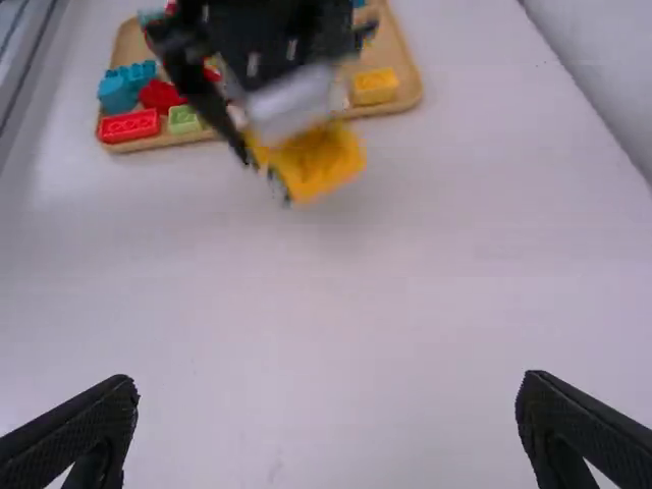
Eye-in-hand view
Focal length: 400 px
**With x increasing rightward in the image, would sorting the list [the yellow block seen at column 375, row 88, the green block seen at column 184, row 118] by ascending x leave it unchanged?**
No

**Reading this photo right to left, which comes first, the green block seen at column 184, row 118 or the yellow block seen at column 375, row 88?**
The yellow block

